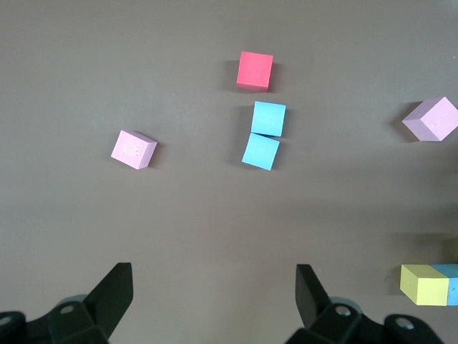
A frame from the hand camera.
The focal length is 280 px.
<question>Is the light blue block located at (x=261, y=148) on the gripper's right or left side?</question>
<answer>right</answer>
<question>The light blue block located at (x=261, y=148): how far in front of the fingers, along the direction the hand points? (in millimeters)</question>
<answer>about 393 mm</answer>
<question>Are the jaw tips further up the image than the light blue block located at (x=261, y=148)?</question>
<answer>no</answer>
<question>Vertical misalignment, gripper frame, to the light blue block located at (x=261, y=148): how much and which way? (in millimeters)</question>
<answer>80 mm up</answer>
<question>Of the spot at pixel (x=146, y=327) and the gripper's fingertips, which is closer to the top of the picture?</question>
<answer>the gripper's fingertips</answer>
